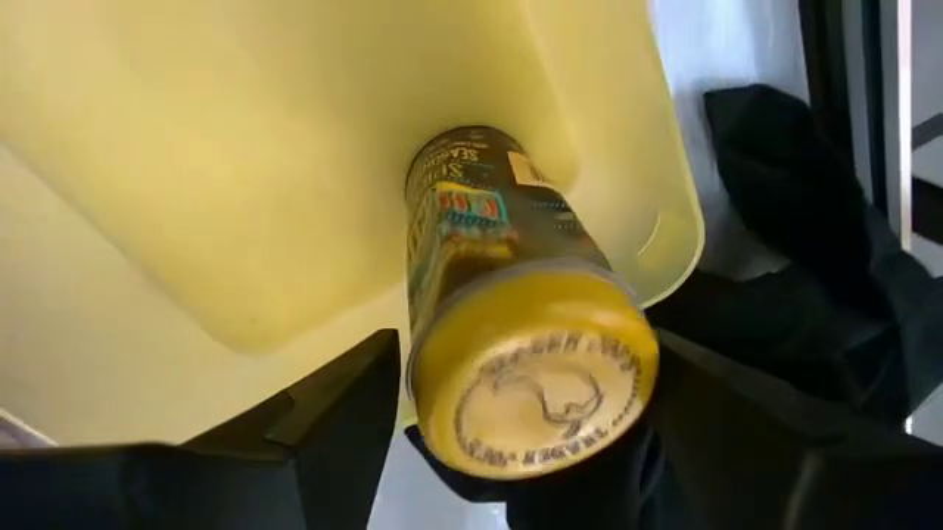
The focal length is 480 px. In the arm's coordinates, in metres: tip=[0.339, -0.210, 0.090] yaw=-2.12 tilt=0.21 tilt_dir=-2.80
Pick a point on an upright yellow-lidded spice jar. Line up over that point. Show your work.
Upright yellow-lidded spice jar: at (509, 315)
Spot straight below the gripper: (526, 349)
Error right in the image: about -0.009 m
Error up in the image: about 0.024 m
Image right, in the arm's axes = (cos(yaw), sin(yaw)) = (cos(-2.12), sin(-2.12)) = (-0.522, -0.853)
Image up, in the arm's axes = (-sin(yaw), cos(yaw)) = (0.853, -0.522)
Move = error right * image right + error up * image up = -0.009 * (-0.522, -0.853) + 0.024 * (0.853, -0.522) = (0.025, -0.005) m
New position = tip + move = (0.339, -0.210) + (0.025, -0.005) = (0.364, -0.215) m
Length of the move = sqrt(0.025^2 + (-0.005)^2) = 0.025 m
Already lined up (within 0.02 m)? 0.025 >= 0.02, so no
